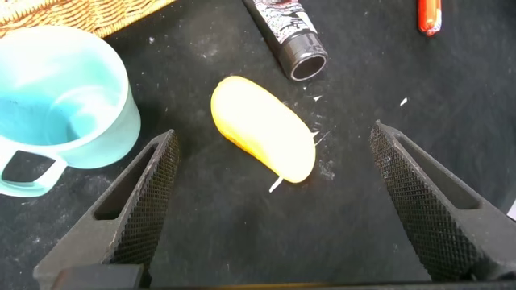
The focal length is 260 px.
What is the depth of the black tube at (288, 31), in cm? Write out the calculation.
True span ≈ 5.1 cm
Edge pixels: (268, 43), (309, 20)
Span in pixels = √((309 − 268)² + (43 − 20)²) = 47 px
Distance from the camera = focal length × true span ÷ span in pixels = 260 × 5.1 ÷ 47 = 28.2 cm
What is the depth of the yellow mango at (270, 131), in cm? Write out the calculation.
True span ≈ 11.5 cm
Edge pixels: (214, 91), (314, 163)
Span in pixels = √((314 − 214)² + (163 − 91)²) = 123 px
Distance from the camera = focal length × true span ÷ span in pixels = 260 × 11.5 ÷ 123 = 24.3 cm
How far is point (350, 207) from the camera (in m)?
0.282
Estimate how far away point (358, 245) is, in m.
0.274
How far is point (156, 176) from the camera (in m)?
0.093
